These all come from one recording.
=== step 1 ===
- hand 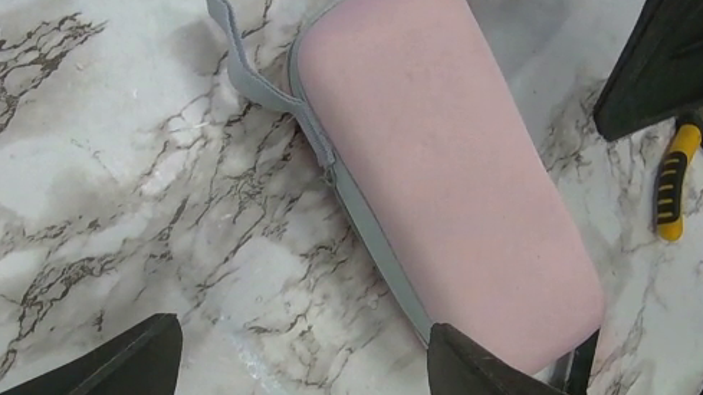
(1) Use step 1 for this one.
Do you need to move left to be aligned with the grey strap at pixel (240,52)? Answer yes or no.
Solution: yes
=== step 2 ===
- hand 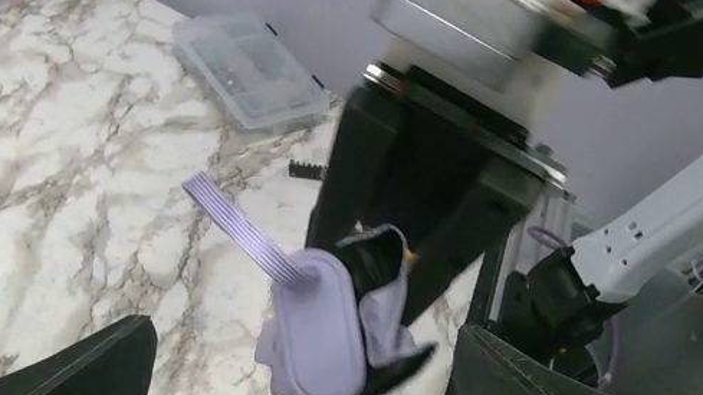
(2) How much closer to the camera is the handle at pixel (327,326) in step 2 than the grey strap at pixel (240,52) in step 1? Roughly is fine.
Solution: 47 millimeters
